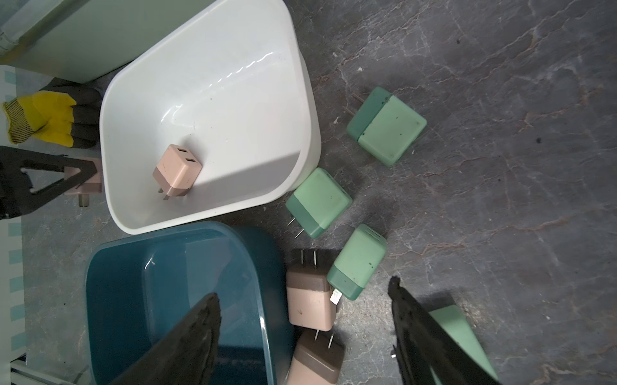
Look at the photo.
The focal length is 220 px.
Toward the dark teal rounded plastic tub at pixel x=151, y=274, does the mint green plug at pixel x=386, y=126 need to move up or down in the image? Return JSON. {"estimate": "down"}
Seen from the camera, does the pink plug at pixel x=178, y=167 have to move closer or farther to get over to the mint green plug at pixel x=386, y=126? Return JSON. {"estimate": "closer"}
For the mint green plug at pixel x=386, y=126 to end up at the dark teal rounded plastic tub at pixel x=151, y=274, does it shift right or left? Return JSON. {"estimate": "left"}
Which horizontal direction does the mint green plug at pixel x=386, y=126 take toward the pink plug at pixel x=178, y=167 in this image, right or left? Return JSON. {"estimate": "left"}
